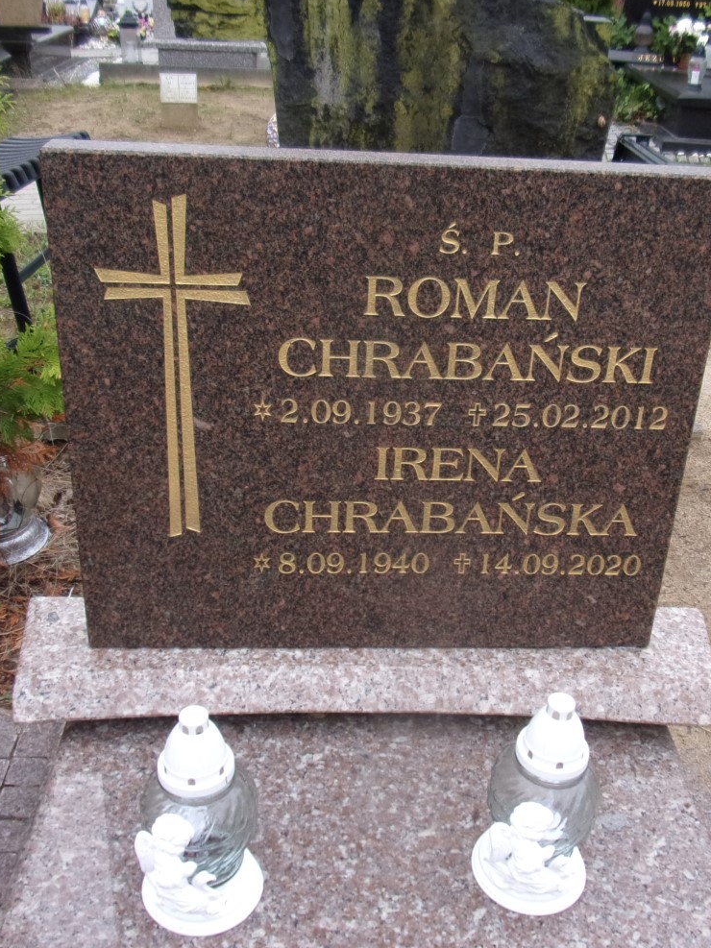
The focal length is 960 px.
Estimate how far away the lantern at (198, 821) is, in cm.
114.6
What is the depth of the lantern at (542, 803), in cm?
120.1
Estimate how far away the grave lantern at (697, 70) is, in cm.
663.9
